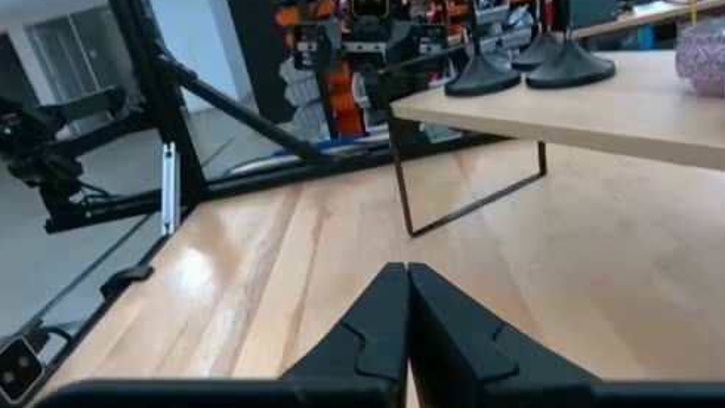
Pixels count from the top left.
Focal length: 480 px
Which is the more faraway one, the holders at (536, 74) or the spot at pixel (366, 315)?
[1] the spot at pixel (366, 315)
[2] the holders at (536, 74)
2
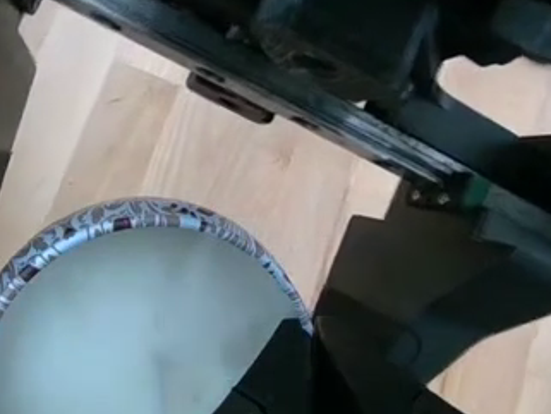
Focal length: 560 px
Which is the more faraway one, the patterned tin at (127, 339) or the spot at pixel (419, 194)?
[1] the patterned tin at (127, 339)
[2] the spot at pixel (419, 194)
2
